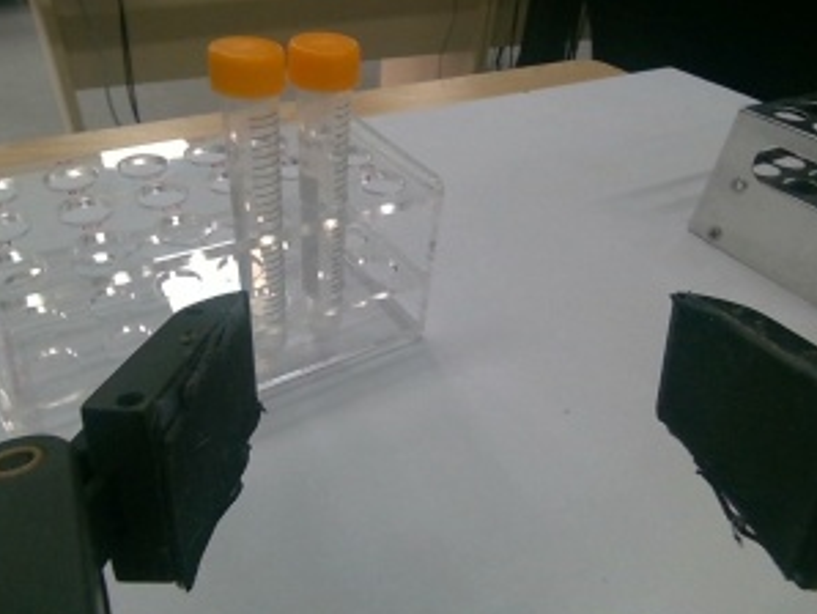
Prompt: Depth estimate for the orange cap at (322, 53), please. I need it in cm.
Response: 16.6 centimeters

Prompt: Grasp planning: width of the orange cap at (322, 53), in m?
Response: 0.019 meters

